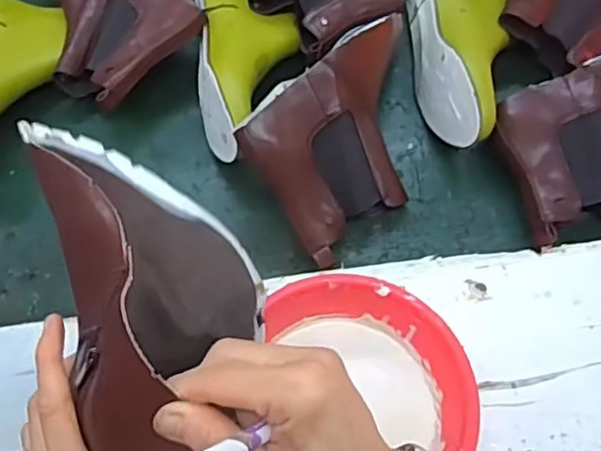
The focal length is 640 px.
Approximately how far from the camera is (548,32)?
0.726 metres

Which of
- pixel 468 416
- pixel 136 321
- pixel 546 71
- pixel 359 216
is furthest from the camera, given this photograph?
pixel 546 71

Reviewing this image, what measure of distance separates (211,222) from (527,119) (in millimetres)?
375

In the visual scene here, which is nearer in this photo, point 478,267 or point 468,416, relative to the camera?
point 468,416

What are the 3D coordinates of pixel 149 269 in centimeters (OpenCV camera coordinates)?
(-10.6, 3.1, 44.1)

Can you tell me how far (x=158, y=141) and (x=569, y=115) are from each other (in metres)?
0.433

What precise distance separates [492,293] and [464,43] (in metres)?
0.269

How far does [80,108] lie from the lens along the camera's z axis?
2.375 feet

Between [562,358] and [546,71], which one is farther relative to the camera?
[546,71]

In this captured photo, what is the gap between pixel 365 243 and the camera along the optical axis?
65.2 cm

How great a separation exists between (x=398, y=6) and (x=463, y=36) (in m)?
0.116

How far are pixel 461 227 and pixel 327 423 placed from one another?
0.413 metres

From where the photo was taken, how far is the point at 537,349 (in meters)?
0.574

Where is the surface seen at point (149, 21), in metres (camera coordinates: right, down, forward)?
(-0.168, -0.227, 0.704)

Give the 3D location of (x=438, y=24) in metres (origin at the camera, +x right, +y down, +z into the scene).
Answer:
(0.152, -0.223, 0.714)

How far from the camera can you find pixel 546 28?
72.7cm

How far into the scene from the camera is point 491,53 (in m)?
0.692

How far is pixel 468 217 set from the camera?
2.183 feet

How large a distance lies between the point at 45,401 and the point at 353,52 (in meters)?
0.435

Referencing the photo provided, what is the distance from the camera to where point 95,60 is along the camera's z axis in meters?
0.697

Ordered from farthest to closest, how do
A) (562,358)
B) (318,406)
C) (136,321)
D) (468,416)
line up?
(562,358), (468,416), (136,321), (318,406)

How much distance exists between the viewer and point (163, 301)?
1.409 feet

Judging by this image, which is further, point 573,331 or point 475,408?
point 573,331
